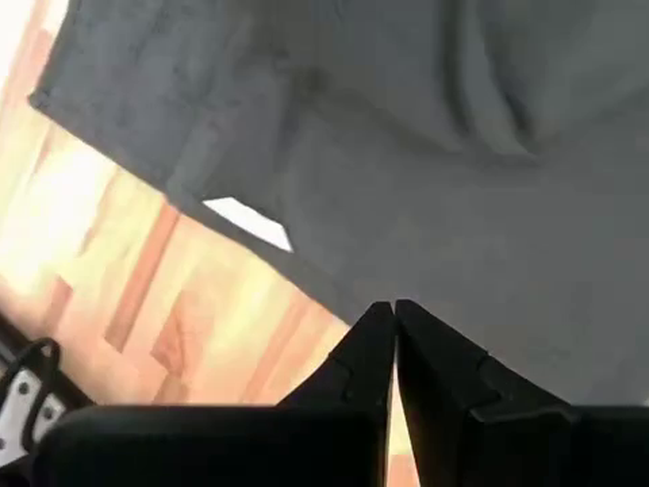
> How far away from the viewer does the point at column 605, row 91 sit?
approx. 20.7 cm
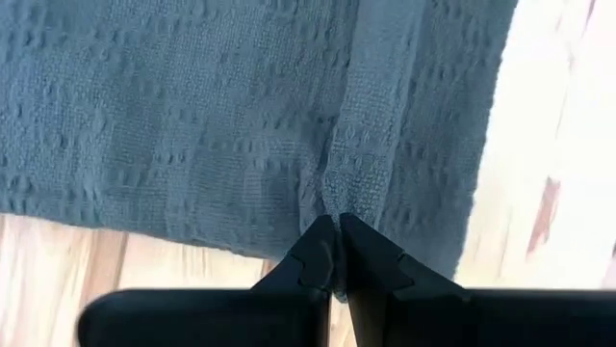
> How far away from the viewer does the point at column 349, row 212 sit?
approx. 11.5 cm
